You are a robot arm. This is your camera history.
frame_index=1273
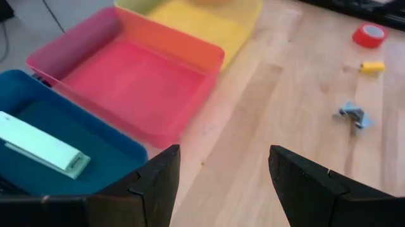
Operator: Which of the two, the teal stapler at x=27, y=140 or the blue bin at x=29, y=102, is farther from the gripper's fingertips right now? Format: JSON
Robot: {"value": "blue bin"}
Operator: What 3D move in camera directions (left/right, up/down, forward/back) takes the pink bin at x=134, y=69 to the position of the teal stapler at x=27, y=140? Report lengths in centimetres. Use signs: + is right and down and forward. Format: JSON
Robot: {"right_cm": -8.2, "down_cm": 11.9, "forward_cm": -14.5}
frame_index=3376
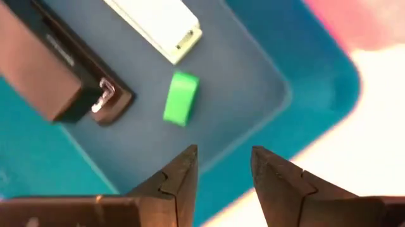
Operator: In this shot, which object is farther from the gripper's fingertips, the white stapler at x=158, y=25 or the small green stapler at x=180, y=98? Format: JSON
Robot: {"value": "white stapler"}
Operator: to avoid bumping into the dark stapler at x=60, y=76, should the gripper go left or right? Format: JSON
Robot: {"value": "right"}
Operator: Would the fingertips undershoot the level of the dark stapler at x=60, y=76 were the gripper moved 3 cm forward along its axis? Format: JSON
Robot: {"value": false}
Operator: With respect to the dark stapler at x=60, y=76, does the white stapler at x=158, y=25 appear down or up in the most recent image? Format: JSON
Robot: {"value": "up"}
